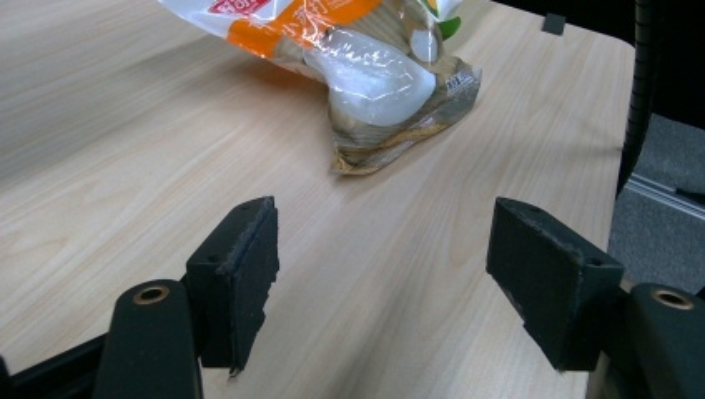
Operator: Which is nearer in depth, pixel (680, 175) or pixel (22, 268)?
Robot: pixel (22, 268)
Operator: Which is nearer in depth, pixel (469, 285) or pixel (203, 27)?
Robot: pixel (469, 285)
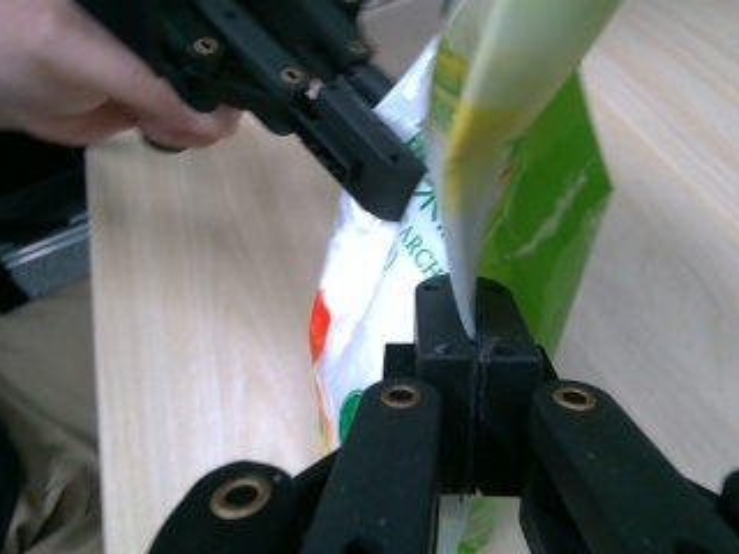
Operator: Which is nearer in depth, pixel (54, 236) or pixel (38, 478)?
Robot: pixel (38, 478)
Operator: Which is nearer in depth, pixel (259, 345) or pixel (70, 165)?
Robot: pixel (259, 345)
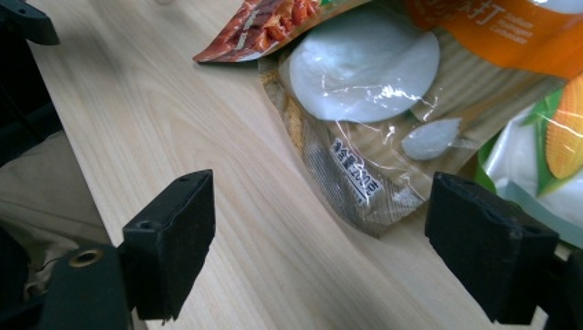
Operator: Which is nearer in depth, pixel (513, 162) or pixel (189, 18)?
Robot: pixel (513, 162)
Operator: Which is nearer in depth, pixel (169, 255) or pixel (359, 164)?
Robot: pixel (169, 255)
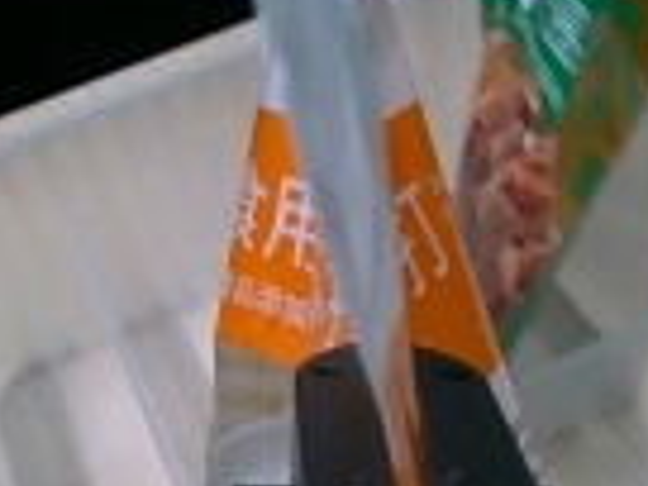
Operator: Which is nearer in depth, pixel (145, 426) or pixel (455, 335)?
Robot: pixel (455, 335)
